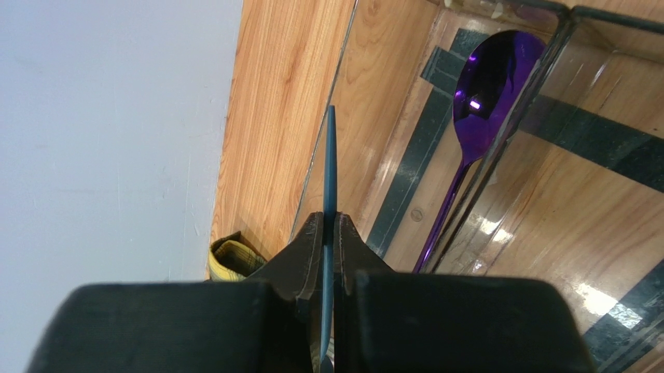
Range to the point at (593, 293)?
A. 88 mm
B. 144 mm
B. 144 mm
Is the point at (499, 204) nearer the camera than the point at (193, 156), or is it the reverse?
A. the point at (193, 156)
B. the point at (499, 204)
B. the point at (499, 204)
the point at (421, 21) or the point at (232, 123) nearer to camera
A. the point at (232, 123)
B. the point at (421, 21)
B. the point at (421, 21)
